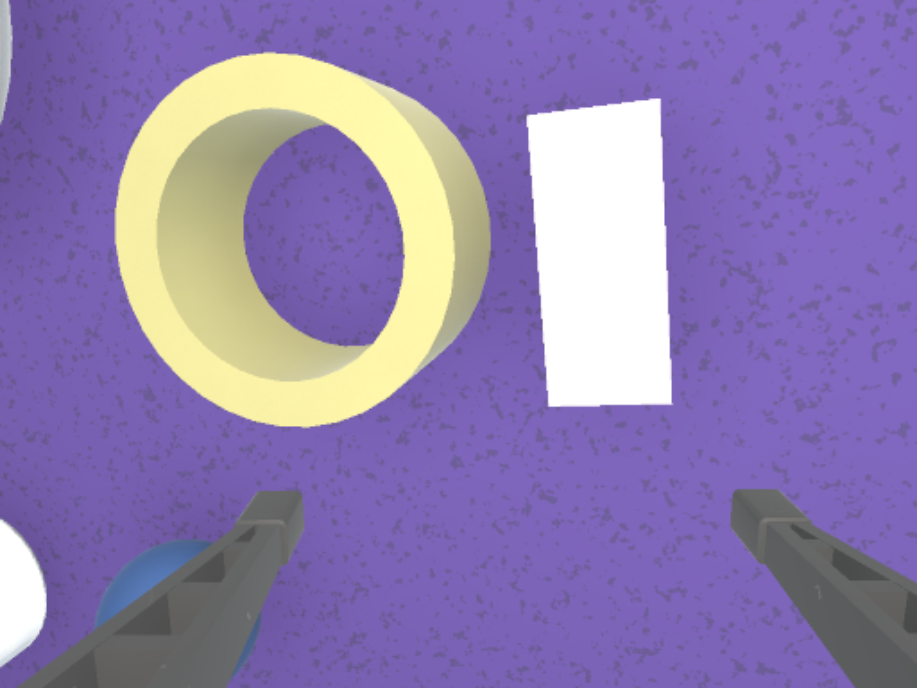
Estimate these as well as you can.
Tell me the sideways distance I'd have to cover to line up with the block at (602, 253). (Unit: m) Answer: Something like 0.024 metres right.
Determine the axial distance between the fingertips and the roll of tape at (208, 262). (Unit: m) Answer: I'd say 0.096 metres.
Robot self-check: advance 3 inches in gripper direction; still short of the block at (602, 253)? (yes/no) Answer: no
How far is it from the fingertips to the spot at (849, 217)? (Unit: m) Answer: About 0.137 metres from the spot at (849, 217).
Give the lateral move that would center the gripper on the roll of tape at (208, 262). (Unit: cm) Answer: About 9.5 centimetres left.
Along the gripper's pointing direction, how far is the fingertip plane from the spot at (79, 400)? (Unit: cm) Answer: About 13.8 centimetres along the axis.
